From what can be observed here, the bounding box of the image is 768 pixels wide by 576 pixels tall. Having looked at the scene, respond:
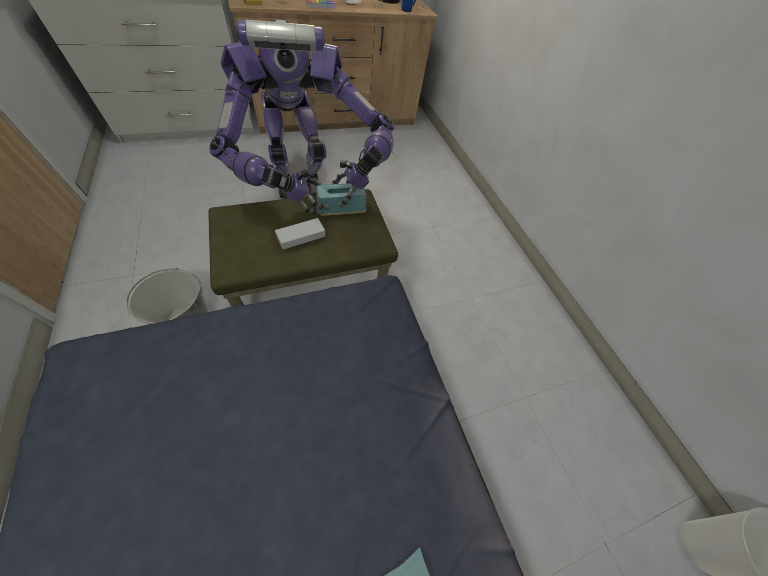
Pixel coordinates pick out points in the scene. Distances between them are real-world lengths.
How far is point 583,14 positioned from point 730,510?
226.6 centimetres

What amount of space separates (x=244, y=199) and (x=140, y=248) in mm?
665

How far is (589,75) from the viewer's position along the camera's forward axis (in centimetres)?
144.6

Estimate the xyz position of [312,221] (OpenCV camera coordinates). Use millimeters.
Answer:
(-317, -295, 1339)

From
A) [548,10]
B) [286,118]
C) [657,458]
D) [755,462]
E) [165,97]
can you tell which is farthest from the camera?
[286,118]

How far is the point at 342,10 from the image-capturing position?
198.5 centimetres

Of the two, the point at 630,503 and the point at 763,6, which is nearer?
the point at 763,6

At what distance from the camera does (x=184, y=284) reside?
146.8cm

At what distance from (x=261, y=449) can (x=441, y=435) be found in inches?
20.95

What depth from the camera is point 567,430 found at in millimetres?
1451

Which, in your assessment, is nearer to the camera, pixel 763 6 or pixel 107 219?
pixel 763 6

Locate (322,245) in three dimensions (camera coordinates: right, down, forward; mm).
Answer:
(-270, -186, 1325)

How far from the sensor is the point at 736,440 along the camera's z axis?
1.19 meters

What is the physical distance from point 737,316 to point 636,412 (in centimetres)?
67.7

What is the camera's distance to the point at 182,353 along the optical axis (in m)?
0.98

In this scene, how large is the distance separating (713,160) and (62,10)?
3.13 m

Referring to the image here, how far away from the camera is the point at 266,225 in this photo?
1.35 metres

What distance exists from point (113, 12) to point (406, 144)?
1.97 m

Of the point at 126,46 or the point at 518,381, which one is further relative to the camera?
the point at 126,46

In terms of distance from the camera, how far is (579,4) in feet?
4.68

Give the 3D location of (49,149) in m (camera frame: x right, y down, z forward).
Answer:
(-1.849, -0.765, 1.670)

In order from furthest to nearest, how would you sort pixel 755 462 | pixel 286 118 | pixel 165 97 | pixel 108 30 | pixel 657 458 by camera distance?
1. pixel 286 118
2. pixel 165 97
3. pixel 108 30
4. pixel 657 458
5. pixel 755 462

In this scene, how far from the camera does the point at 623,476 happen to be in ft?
4.49
